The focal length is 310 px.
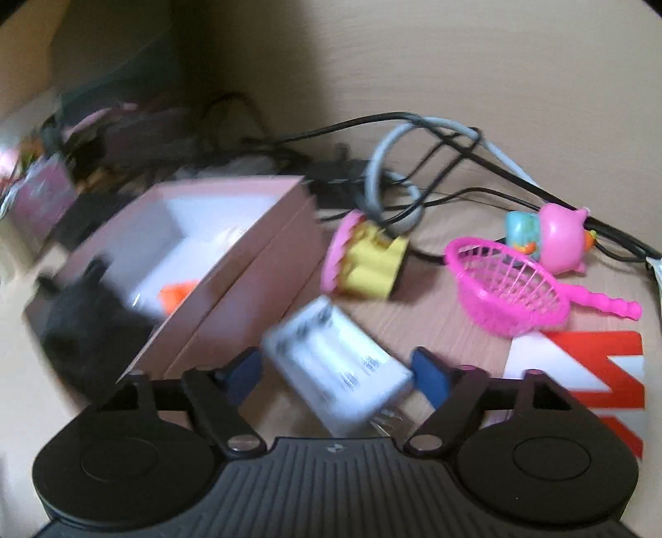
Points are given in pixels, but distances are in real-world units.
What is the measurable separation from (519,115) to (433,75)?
3.06 inches

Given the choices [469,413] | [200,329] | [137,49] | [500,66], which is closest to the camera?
[469,413]

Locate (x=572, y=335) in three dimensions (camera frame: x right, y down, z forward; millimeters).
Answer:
(161, 37, 162)

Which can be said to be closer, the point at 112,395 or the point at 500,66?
the point at 112,395

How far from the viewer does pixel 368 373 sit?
0.170 metres

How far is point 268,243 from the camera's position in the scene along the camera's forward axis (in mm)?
187

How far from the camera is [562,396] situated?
6.6 centimetres

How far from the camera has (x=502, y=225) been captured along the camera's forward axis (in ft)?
0.845

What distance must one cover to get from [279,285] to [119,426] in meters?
0.153

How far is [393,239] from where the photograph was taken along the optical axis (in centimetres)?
20.5

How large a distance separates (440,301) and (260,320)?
0.418ft

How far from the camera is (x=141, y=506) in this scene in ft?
0.107

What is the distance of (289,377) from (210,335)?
0.170 ft

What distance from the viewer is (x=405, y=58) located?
20.9cm

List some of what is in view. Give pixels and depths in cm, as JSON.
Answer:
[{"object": "box", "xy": [232, 265], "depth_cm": 16.2}, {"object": "white plastic battery charger", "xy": [334, 364], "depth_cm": 17.8}]

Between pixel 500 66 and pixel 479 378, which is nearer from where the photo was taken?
pixel 479 378

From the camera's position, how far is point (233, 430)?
0.061 meters

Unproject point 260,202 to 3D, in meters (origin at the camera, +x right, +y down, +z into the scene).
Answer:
(-0.059, -0.062, 0.235)
